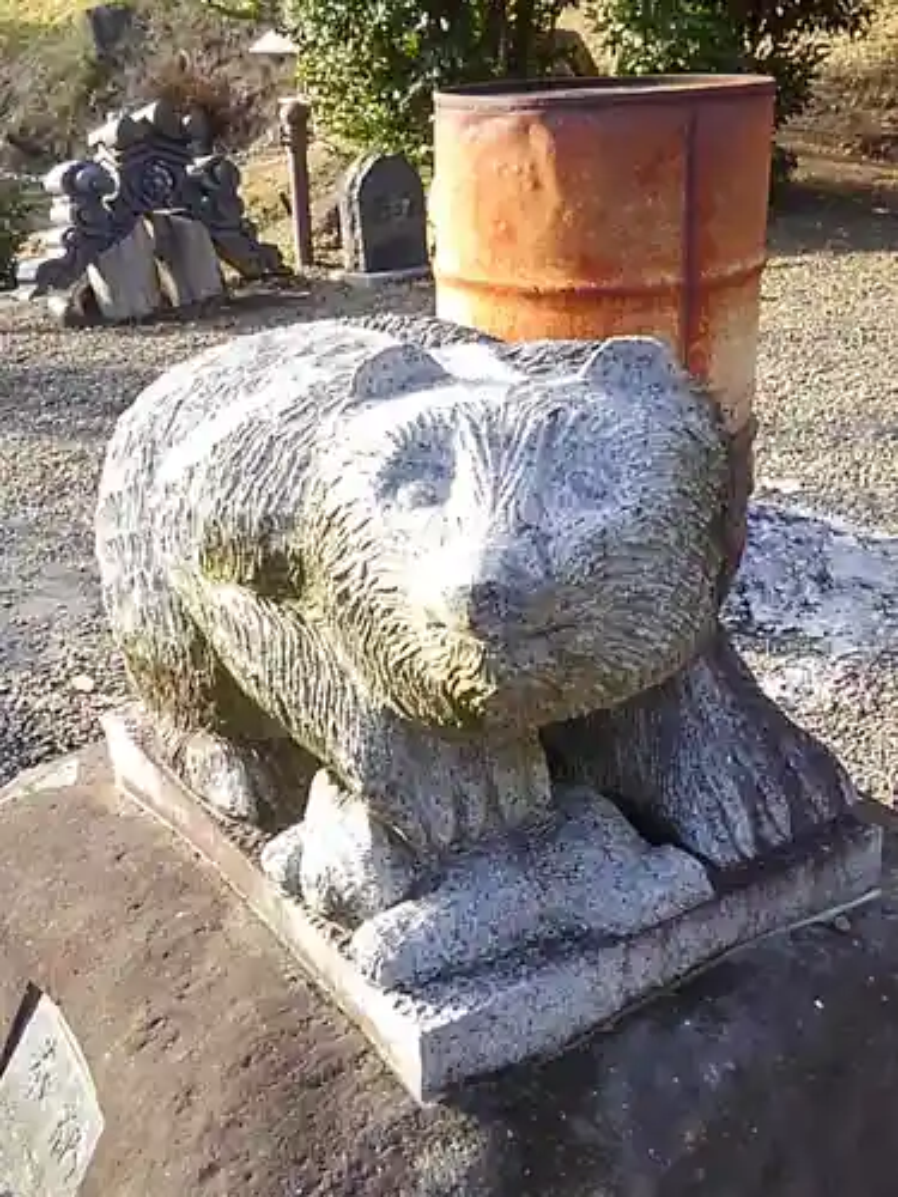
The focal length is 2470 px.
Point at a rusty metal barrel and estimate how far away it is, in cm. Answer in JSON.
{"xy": [614, 219], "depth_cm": 409.2}
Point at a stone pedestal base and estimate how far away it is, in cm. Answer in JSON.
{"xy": [523, 980], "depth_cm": 222.6}
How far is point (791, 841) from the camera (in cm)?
241.7
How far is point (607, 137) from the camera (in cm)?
398.8
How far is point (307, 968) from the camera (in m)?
2.383
